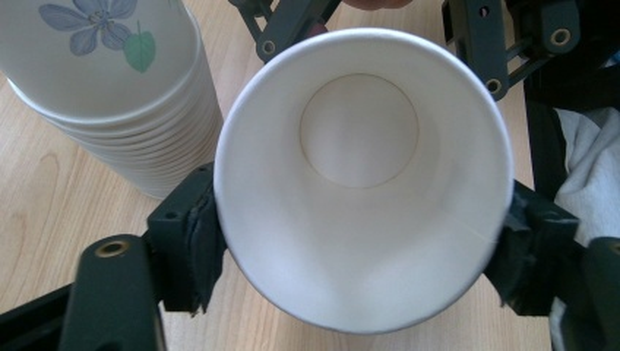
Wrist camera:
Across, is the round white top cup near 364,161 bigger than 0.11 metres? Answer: No
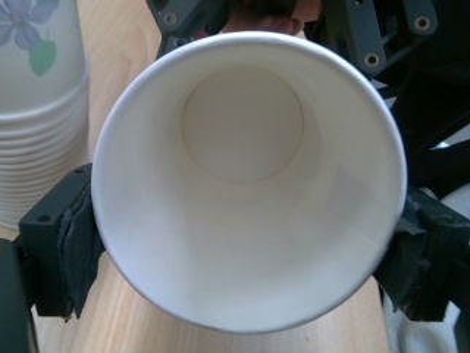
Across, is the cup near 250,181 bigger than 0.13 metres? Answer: No
